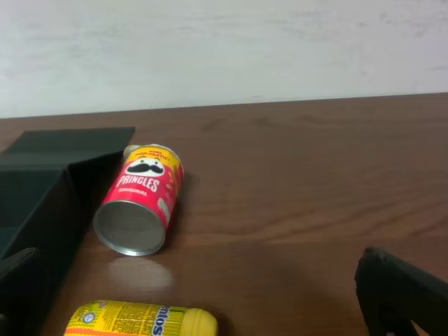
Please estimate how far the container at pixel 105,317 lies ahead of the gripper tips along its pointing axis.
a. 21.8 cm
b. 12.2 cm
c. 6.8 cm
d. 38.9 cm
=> c
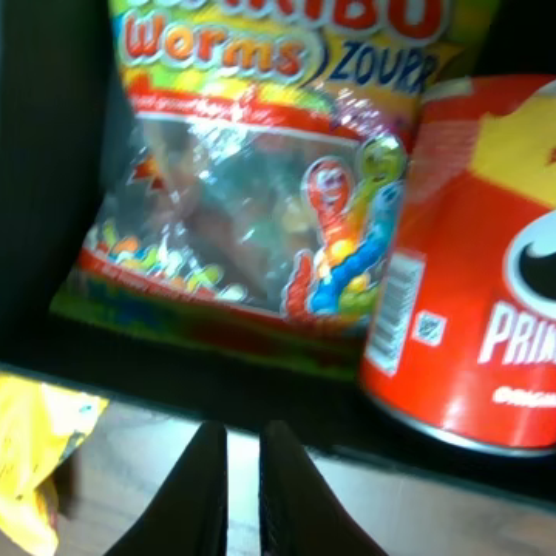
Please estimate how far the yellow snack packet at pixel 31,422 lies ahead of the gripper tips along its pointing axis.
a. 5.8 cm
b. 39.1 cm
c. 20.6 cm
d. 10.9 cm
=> d
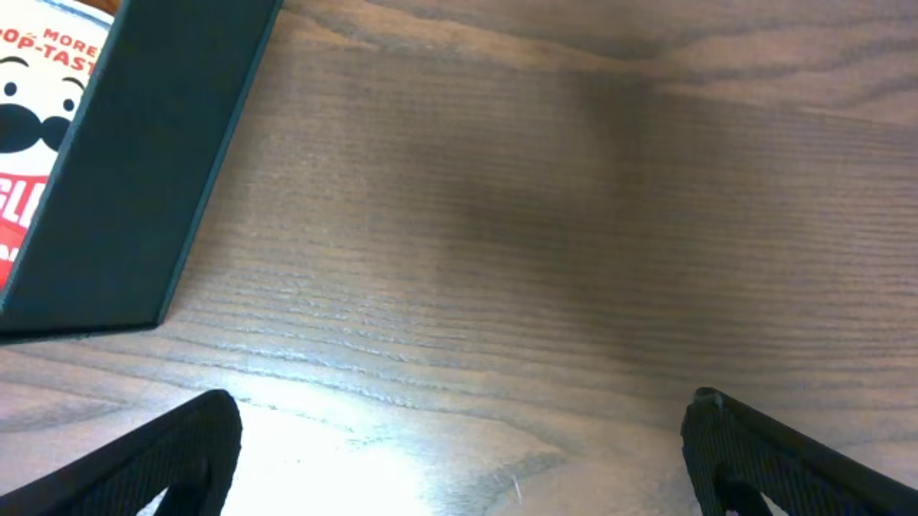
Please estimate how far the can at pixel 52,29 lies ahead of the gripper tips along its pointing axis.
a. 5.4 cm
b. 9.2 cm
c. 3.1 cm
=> b
